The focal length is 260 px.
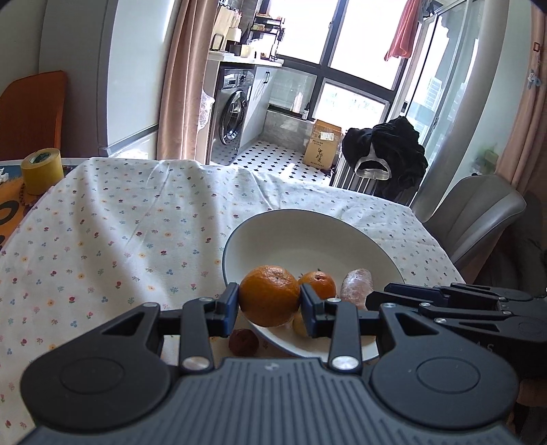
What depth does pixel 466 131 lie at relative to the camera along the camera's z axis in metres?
0.904

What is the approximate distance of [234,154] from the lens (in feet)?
6.764

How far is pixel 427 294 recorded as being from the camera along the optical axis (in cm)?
18.0

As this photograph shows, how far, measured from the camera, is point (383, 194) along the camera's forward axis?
45.92 inches

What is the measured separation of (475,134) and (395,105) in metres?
1.521

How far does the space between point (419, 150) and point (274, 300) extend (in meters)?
1.254

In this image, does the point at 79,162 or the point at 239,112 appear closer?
the point at 79,162

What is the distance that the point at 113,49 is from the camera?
0.549 meters

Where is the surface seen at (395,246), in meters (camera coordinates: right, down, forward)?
(0.208, 0.031, 0.388)

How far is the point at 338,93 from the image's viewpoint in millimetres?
2397

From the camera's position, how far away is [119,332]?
0.235 ft

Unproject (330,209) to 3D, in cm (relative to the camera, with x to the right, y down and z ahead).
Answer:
(10.4, -3.2, 43.4)

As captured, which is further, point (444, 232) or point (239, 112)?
point (239, 112)

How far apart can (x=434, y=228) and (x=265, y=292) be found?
1302mm

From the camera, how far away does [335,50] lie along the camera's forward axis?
6.856 feet

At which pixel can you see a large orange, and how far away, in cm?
[269, 296], 12.7 cm

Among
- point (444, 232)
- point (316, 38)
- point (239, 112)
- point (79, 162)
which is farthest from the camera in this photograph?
point (316, 38)

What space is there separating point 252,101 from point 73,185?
6.565ft
